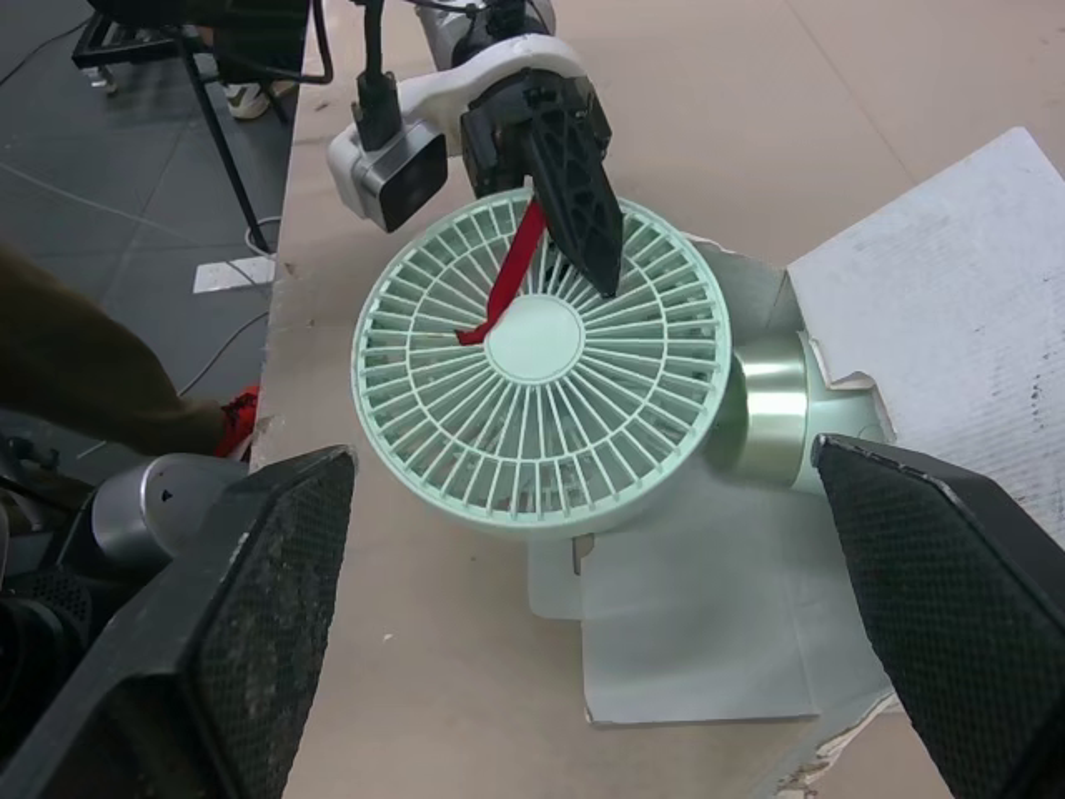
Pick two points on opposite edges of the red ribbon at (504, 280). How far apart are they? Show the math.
Real span ~ 5.5 cm
Endpoints: (468, 345), (543, 213)
Apparent span = sqrt((543 - 468)**2 + (345 - 213)**2) = 152 px
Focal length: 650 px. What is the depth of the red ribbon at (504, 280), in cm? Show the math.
Depth = focal length * real span / apparent span = 650 * 5.5 / 152 = 23.5 cm
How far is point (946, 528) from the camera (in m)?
0.070
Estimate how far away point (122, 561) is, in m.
0.378
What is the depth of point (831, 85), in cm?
43.8
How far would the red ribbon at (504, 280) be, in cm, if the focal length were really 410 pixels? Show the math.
Depth = focal length * real span / apparent span = 410 * 5.5 / 152 = 14.8 cm
